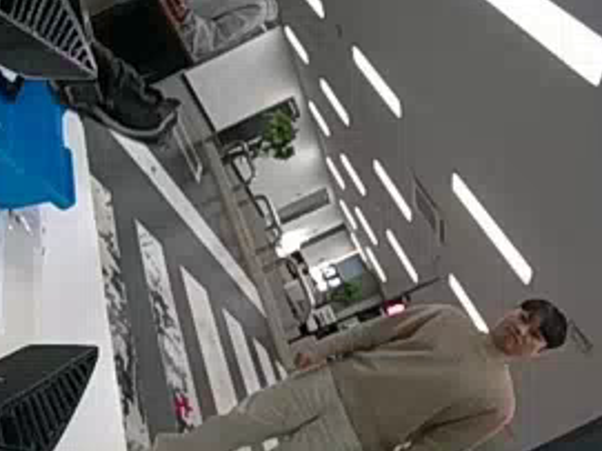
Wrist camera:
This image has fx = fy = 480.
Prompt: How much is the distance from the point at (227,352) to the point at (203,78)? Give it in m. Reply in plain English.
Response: Close to 3.92 m.

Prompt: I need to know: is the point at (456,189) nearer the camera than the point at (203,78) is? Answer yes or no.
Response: Yes.

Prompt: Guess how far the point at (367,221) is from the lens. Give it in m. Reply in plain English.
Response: That's 6.98 m.

